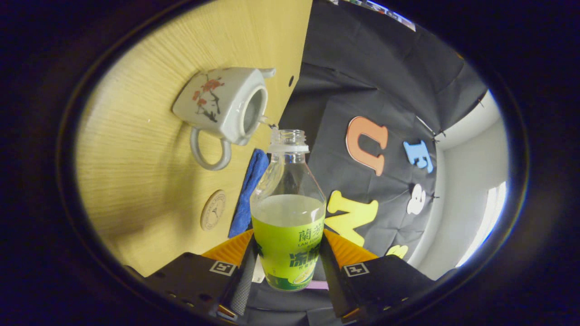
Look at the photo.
- For this photo, is the point at (264, 230) or the point at (346, 222) closer to the camera? Answer in a sentence.
- The point at (264, 230) is nearer.
- Hey, which is nearer the camera, the point at (300, 142) or the point at (340, 178)? Answer in a sentence.
- The point at (300, 142) is closest.
- Between the point at (399, 187) and the point at (261, 138), what's closest to the camera? Tell me briefly.
- the point at (261, 138)
- Checking: how far is the point at (353, 253) from my camera right now? Tell me briefly.
- Around 8.0 cm.
- The point at (353, 253) and the point at (300, 142): distance? Tell me briefly.
- Close to 10.0 cm.
